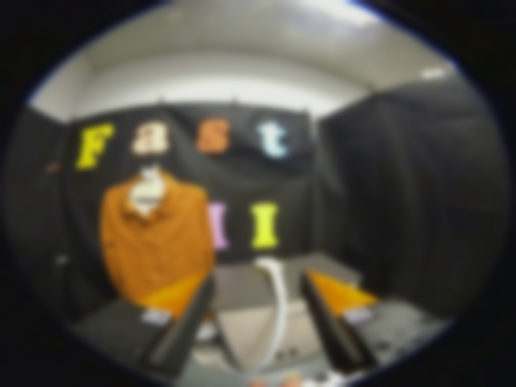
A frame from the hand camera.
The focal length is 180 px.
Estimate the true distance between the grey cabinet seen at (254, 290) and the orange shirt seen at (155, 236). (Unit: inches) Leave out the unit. 15.6
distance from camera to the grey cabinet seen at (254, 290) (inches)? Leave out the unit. 19.5
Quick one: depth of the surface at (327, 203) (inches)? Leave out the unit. 45.5
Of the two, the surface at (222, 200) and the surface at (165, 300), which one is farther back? surface at (222, 200)
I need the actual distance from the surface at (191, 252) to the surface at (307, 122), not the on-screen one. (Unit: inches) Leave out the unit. 49.9
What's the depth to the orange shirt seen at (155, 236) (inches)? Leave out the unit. 20.3
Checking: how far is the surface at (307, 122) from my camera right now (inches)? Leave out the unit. 48.6
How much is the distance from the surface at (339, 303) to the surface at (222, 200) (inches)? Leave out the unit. 38.9
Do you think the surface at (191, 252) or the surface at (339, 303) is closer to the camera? surface at (339, 303)
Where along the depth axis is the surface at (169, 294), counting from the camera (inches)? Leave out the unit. 3.7
